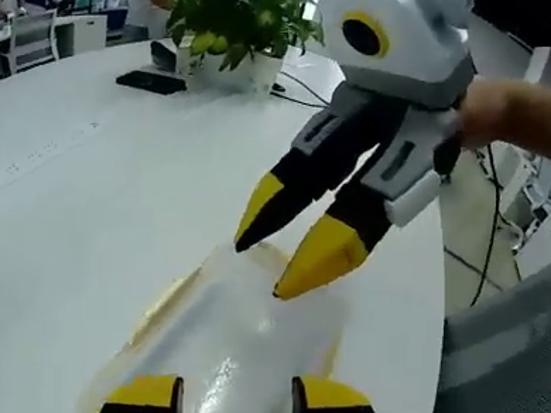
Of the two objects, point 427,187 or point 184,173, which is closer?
point 427,187

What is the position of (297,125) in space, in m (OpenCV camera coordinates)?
(0.048, -0.172, 0.617)

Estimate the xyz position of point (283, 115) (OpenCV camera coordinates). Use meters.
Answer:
(0.020, -0.202, 0.644)

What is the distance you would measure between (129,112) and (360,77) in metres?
0.467

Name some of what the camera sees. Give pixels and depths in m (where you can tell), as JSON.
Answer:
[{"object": "grey office chair", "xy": [527, 371]}, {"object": "potted plant", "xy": [238, 17], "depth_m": 0.554}, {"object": "pale yellow latch", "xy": [163, 300], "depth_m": 0.229}, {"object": "clear plastic food container", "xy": [233, 364]}]

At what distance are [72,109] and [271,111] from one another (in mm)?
421

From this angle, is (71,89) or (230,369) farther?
(71,89)

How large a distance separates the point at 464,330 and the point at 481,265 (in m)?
2.207

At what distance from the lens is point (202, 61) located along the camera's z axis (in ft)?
2.102

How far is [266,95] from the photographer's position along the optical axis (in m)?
0.700

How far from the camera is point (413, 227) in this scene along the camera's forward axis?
449mm

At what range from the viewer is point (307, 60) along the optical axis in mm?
1387

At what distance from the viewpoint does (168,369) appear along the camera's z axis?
0.190 metres

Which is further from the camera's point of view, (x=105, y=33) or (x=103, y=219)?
(x=105, y=33)

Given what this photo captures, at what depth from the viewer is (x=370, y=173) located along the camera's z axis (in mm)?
140

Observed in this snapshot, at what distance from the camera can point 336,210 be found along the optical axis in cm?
13.9

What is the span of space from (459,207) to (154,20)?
9.503 feet

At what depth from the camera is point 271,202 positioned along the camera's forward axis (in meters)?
0.173
